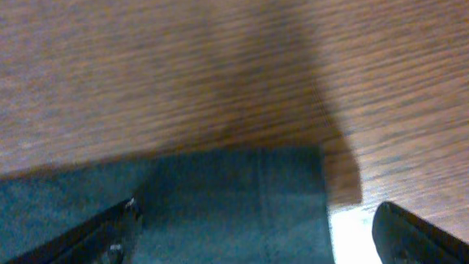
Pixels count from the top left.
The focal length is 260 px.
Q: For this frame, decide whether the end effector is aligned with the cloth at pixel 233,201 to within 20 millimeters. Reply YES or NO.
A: YES
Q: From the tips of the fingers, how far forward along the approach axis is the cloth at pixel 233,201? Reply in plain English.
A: Along the gripper's pointing direction, the cloth at pixel 233,201 lies ahead of the fingertips by 6 millimeters.
